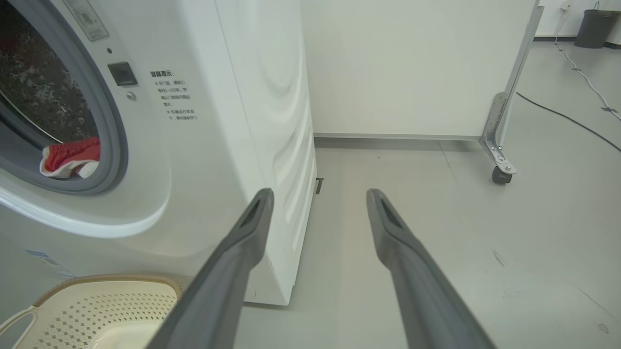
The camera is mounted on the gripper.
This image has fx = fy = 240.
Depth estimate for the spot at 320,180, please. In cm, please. The depth is 85.2 cm.
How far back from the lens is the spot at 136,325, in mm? Roughly 500 mm.
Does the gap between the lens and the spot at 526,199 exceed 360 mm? yes
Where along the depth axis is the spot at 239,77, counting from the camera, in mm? I'd estimate 263 mm.
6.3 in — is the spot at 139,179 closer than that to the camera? no
